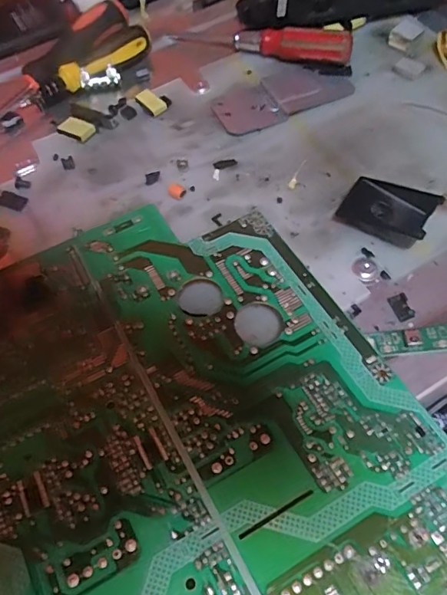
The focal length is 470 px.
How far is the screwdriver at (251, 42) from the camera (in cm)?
33.2
